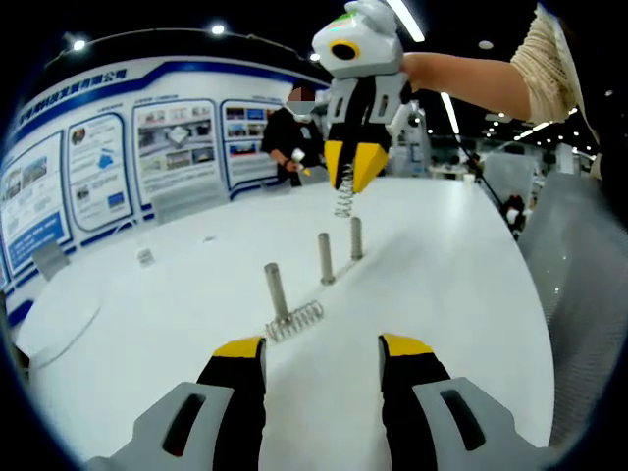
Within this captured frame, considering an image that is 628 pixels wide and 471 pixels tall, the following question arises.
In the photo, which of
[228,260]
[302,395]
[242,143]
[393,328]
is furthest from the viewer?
[242,143]

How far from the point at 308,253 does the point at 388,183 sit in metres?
0.979

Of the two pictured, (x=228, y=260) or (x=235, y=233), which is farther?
(x=235, y=233)

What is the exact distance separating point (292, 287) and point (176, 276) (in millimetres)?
206

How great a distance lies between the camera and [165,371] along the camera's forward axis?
0.371ft

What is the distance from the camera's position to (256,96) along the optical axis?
2.051 m

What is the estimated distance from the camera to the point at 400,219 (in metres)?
0.447

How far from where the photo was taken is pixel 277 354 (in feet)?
0.469

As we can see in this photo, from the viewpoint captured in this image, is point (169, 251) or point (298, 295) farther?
point (169, 251)

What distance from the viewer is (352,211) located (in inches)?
21.80

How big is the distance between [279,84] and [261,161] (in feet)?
3.864

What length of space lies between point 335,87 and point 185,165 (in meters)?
2.078

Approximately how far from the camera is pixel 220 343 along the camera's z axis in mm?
152

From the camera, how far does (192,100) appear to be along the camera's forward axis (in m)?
1.510

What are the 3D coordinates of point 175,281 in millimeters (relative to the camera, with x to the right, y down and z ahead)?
(-220, 62, 263)

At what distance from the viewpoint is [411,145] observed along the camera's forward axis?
102.53 inches

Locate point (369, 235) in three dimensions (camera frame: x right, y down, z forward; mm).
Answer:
(94, -10, 371)
